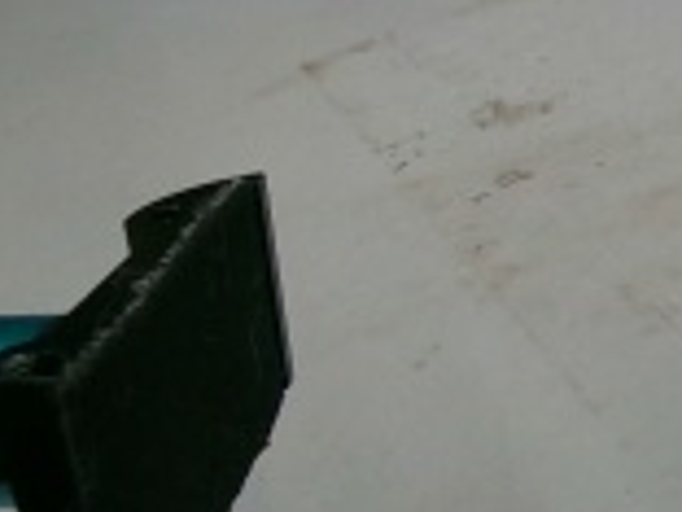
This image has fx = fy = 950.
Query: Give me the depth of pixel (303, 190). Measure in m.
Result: 0.245 m.
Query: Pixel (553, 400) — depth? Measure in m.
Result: 0.166 m.
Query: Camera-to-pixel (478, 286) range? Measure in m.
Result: 0.196 m.
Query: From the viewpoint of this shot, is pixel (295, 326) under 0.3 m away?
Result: Yes.
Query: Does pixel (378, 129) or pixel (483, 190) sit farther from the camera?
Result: Pixel (378, 129).
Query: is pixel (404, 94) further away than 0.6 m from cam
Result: No.
